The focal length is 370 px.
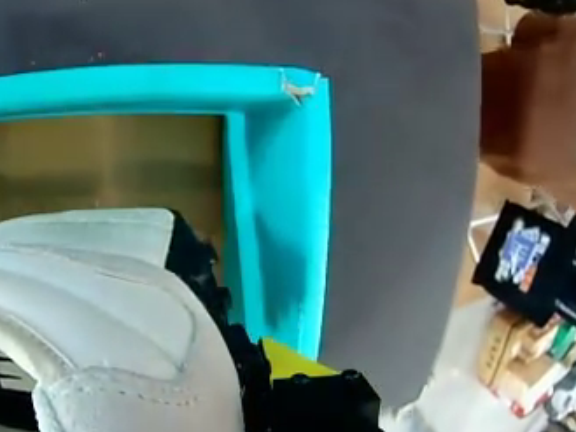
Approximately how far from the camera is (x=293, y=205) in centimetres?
12.0

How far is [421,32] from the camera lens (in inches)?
10.22

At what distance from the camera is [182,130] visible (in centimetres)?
21.7

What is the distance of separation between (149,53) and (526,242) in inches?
48.39

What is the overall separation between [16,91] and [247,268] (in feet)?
0.466

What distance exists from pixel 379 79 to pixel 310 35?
62 mm

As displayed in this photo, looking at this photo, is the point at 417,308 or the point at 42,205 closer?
the point at 42,205

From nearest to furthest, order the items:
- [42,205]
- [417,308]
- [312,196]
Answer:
[312,196] < [42,205] < [417,308]

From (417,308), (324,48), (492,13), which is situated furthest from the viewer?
(492,13)

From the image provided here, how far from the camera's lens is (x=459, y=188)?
0.314 metres

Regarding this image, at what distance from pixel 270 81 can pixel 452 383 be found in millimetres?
2075

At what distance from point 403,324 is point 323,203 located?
0.889ft

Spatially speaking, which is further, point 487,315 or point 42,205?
point 487,315

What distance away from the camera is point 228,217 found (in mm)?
232

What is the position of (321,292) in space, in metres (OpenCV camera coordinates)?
(0.011, 0.025, 0.119)

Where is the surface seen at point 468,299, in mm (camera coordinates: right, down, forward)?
(824, 379, 1507)

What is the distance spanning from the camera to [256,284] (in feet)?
0.580

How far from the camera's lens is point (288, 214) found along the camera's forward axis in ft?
0.411

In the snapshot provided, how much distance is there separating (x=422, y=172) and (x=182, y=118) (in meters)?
0.195

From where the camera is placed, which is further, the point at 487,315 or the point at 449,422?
the point at 449,422

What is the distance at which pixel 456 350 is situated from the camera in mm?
1604

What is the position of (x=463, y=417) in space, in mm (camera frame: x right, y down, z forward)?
(1165, 1271, 1926)

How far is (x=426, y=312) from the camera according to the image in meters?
0.344
